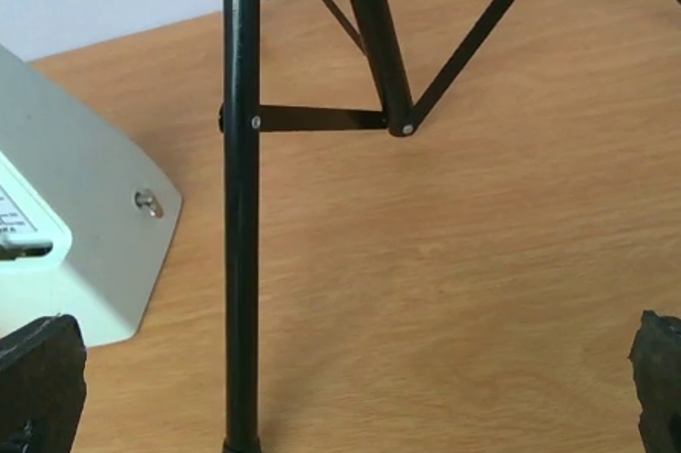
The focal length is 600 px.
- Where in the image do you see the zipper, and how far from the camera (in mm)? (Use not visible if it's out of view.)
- not visible
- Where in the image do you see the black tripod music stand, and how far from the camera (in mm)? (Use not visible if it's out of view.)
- (240, 158), 218 mm
